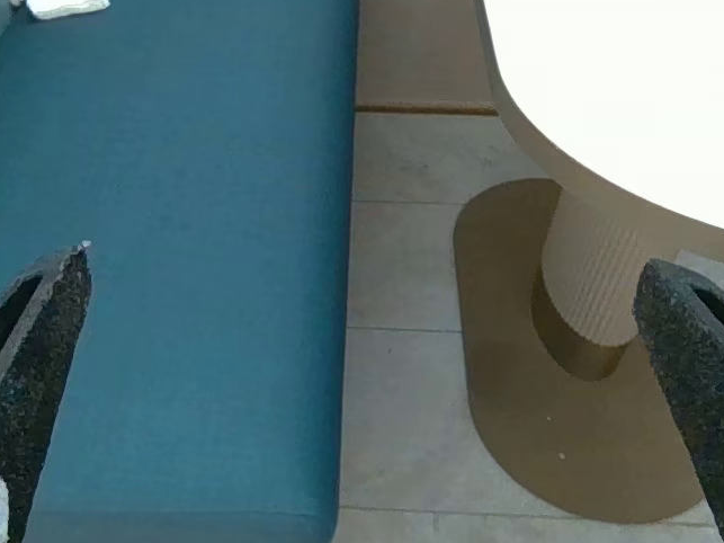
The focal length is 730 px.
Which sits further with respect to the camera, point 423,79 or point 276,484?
point 423,79

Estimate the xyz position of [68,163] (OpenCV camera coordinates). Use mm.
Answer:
(-333, -122, 807)

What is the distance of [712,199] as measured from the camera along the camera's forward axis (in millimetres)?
374

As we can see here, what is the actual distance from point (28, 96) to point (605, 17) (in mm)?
708

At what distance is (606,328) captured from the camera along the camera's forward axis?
1.060 metres

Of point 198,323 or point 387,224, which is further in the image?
point 387,224

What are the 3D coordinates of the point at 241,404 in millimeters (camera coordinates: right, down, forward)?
(-100, 109, 593)

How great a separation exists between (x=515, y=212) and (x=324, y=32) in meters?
0.544

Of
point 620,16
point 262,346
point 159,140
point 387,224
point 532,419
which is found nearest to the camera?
point 620,16

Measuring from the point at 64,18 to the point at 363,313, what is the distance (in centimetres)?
63.9

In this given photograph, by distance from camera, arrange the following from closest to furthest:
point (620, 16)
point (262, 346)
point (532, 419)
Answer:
1. point (620, 16)
2. point (262, 346)
3. point (532, 419)

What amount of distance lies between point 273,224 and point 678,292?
64.2 cm

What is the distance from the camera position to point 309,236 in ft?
2.422

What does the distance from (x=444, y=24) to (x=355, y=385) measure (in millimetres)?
771

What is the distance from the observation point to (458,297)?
4.112 feet

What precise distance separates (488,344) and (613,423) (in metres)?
0.216

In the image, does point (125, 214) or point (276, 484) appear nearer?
point (276, 484)

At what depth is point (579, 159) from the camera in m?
0.391

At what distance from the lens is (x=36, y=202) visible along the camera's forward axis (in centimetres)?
76.1

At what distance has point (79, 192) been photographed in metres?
0.773

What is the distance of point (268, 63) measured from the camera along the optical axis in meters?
0.954

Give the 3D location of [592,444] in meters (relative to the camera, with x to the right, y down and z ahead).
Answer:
(0.326, 0.247, 1.068)

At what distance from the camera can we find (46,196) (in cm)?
77.0
